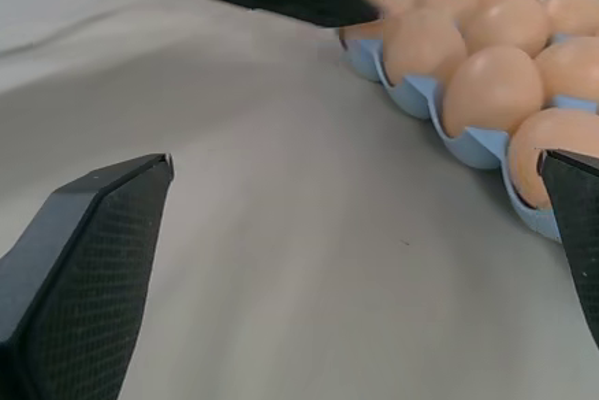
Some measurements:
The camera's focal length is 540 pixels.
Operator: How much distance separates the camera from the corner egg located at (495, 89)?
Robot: 22.1 centimeters
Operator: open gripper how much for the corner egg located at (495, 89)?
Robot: 4.0 centimeters
